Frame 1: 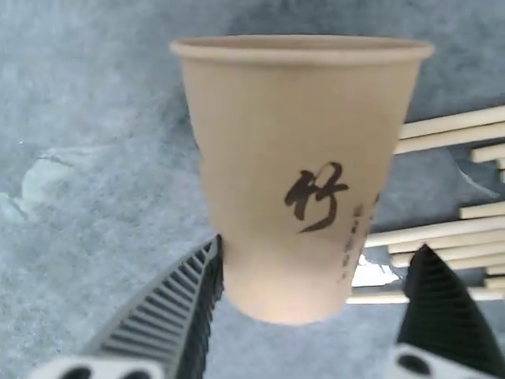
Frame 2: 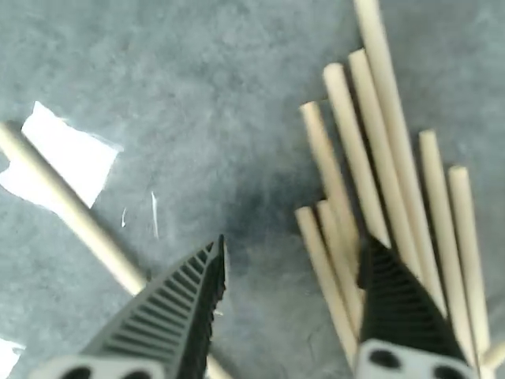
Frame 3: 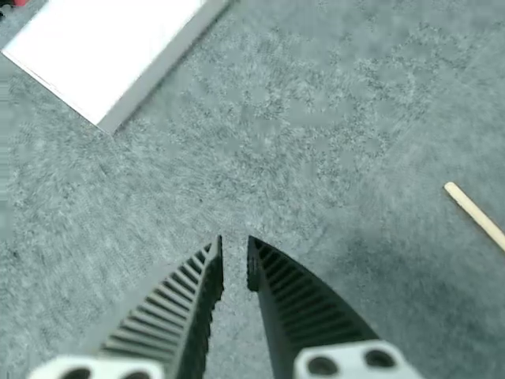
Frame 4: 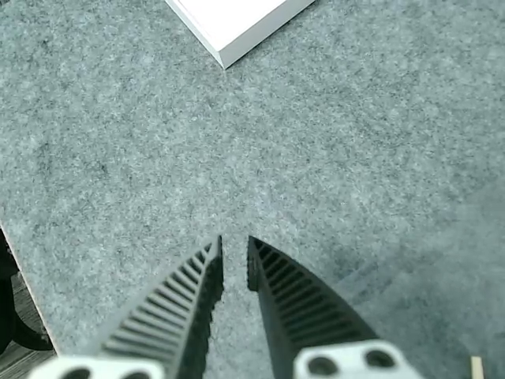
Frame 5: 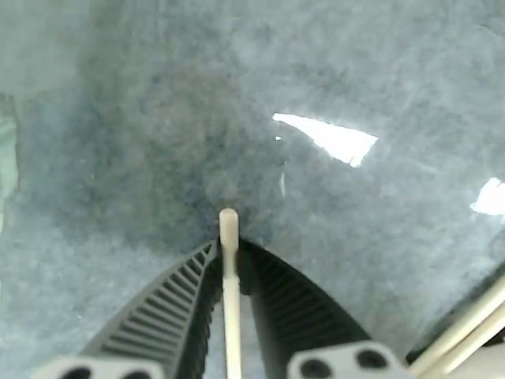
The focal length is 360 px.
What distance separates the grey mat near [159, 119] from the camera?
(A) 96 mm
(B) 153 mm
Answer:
(A)
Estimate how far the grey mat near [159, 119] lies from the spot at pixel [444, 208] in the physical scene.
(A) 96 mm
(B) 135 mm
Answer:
(A)
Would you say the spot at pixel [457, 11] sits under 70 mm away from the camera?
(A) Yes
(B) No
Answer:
(B)
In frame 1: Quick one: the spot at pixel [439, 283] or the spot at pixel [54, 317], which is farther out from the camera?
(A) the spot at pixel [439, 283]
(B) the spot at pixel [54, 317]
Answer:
(B)
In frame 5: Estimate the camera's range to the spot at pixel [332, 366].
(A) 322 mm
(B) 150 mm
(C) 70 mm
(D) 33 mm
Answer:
(C)
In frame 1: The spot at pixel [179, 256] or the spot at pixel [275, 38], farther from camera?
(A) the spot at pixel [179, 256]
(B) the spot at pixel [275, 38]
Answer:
(A)
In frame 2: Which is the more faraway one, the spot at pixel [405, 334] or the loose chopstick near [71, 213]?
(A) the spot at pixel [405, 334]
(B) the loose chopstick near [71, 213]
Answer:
(B)
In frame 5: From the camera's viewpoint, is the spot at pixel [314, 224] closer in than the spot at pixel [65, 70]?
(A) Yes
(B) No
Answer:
(B)
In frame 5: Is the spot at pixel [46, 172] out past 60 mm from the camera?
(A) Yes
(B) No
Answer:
(A)
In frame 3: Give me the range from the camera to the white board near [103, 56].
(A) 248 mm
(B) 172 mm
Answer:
(A)
